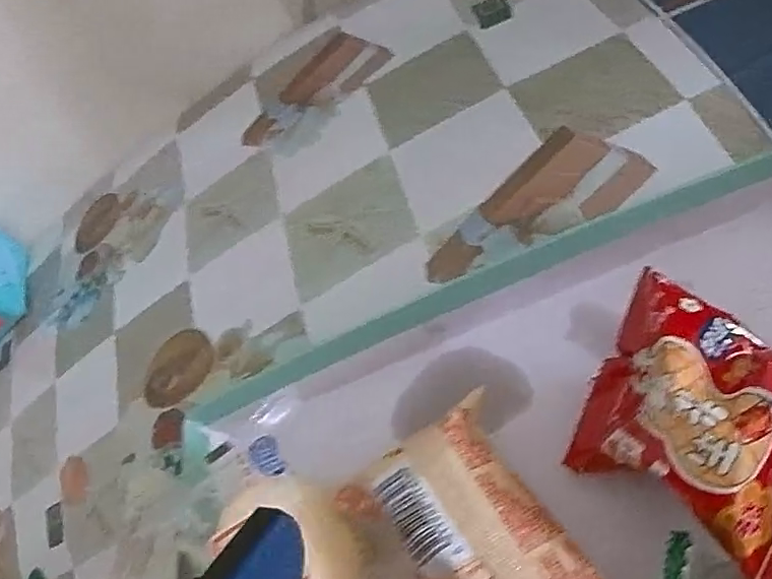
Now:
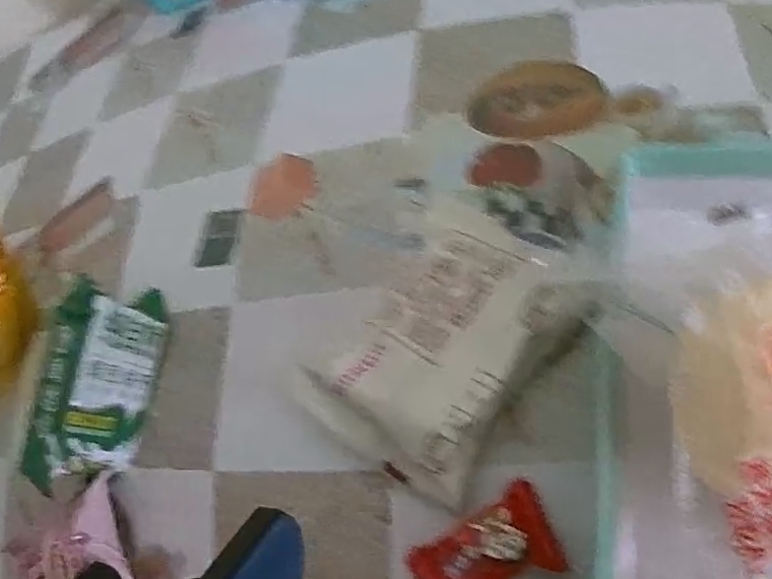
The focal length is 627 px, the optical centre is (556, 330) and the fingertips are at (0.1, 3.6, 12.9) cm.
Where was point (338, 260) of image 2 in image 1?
[109, 525]
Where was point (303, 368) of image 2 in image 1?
out of view
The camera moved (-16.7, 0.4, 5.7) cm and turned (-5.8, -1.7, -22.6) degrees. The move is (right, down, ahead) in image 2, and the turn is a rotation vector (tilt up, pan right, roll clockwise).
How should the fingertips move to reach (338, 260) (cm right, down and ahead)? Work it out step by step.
In image 1: (109, 525)
Lens distortion: too large to triangulate
Depth by eye ≈ 20.8 cm
Right of the camera ≈ -7.6 cm
Down from the camera ≈ -2.4 cm
From the fingertips = (right, down, depth) − fingertips = (-7.6, -2.4, 20.8) − (0.1, 3.6, 12.9) = (-7.7, -6.0, 7.9) cm
Would closing now pinch that exact spot? no
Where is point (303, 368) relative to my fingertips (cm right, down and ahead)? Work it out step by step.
In image 1: out of view, so can't triangulate
Depth by eye ≈ 17.7 cm
Right of the camera ≈ -7.6 cm
Down from the camera ≈ 1.1 cm
From the fingertips = (right, down, depth) − fingertips = (-7.6, 1.1, 17.7) − (0.1, 3.6, 12.9) = (-7.7, -2.5, 4.8) cm
Would closing now pinch that exact spot? no
